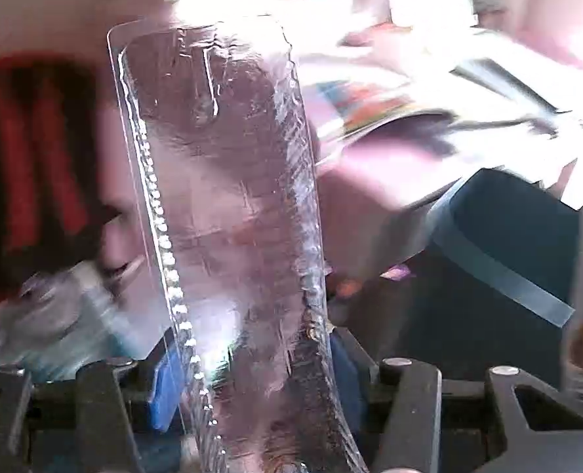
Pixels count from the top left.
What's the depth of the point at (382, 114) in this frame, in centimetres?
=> 45 cm
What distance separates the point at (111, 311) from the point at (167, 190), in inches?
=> 26 in
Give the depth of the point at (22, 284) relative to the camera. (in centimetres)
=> 68 cm
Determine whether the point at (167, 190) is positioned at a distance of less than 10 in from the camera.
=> yes
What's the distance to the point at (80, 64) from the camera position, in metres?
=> 0.66 m
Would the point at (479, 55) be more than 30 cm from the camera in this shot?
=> yes
